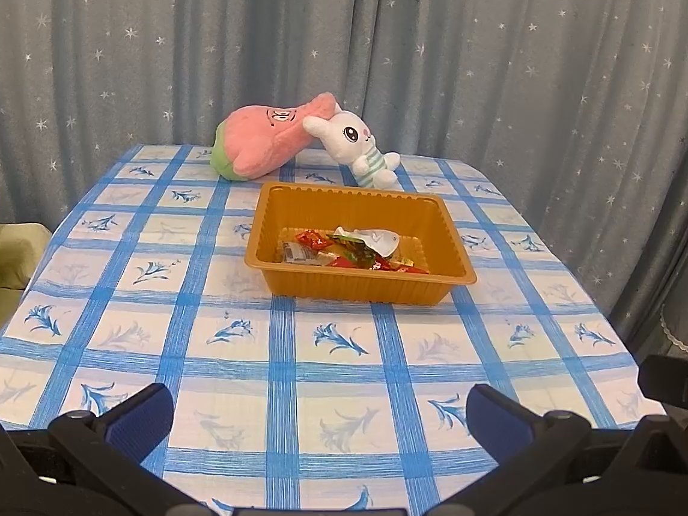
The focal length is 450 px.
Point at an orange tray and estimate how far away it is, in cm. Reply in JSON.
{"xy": [287, 208], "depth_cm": 65.9}
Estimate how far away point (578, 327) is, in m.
0.54
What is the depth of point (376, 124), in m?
0.99
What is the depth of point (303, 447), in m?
0.38
